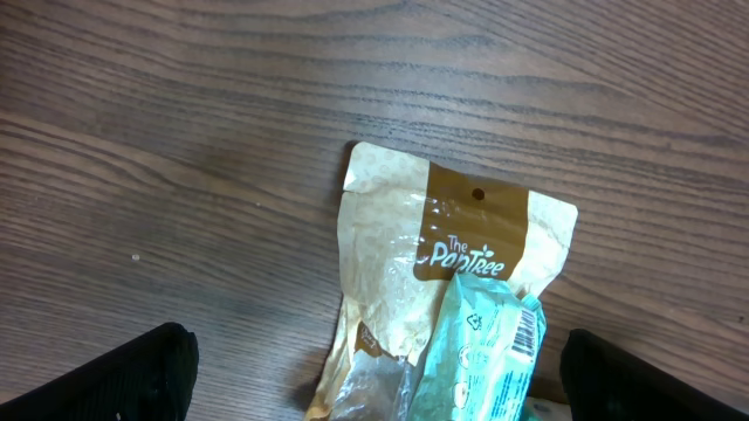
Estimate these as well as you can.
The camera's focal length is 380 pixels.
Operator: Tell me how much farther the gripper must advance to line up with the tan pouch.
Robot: Approx. 10.8 centimetres
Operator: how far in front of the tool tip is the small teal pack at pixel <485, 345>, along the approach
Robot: Approx. 7.8 centimetres
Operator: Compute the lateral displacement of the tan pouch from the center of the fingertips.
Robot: Right: 3.2 centimetres
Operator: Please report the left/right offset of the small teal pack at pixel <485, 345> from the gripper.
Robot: Right: 5.8 centimetres
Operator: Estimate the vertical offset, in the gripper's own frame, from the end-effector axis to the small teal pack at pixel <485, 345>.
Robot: Down: 7.9 centimetres
